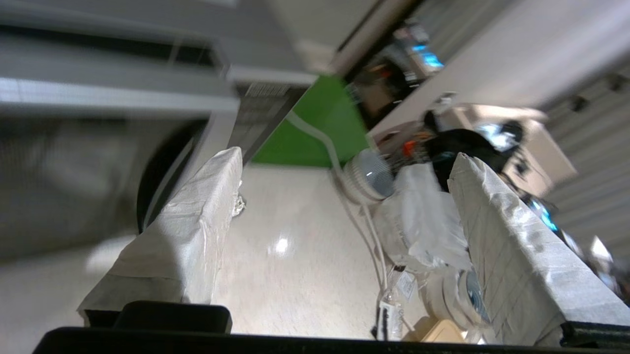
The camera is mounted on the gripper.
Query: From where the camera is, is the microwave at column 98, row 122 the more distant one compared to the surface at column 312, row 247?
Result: No.
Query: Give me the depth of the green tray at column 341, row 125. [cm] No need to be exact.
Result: About 80 cm.
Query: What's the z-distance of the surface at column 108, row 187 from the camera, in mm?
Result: About 261 mm.
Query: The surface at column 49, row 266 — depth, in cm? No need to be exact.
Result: About 34 cm.
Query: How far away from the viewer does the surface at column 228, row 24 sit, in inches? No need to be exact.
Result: About 11 in.
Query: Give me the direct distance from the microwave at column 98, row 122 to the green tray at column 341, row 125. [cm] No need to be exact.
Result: About 65 cm.
